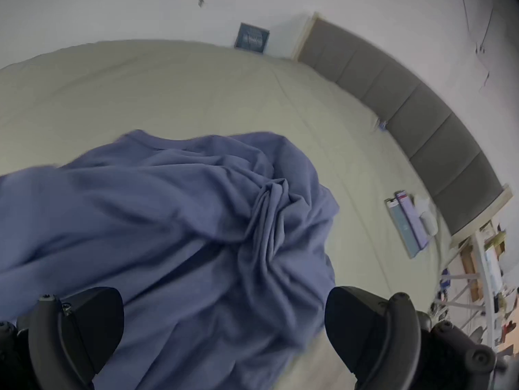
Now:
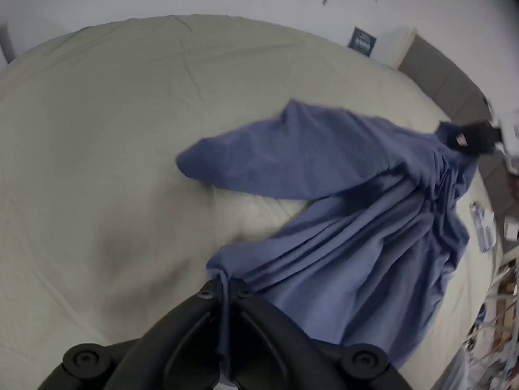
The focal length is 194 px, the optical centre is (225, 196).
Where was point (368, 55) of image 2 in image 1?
[260, 51]
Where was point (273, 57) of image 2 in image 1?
[81, 88]
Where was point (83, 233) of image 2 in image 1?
out of view
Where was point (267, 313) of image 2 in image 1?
on the gripper
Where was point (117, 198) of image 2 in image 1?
out of view
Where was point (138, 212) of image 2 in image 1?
out of view
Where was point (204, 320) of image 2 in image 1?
on the gripper
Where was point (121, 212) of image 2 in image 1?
out of view
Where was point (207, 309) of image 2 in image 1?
on the gripper
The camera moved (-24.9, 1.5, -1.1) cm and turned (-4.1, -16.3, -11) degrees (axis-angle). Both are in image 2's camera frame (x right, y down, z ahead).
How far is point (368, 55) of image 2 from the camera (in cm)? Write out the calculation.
Same point in image 1: (260, 51)
Lens distortion: too large to triangulate
Estimated depth ≈ 71.6 cm
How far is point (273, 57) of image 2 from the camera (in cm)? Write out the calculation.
Same point in image 1: (81, 88)
Lens distortion: too large to triangulate
Estimated depth ≈ 32.8 cm
